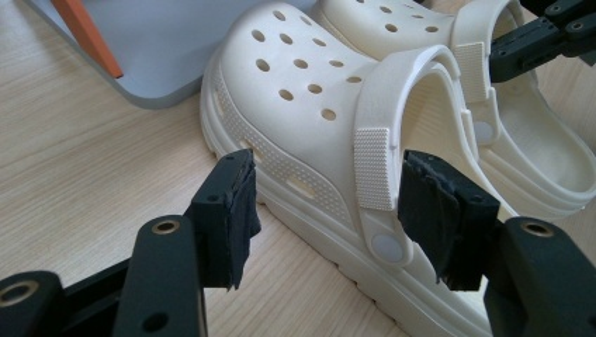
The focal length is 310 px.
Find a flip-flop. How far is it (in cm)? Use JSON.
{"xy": [328, 108], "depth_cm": 15.5}
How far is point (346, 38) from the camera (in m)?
0.219
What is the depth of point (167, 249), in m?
0.062
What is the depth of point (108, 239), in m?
0.168
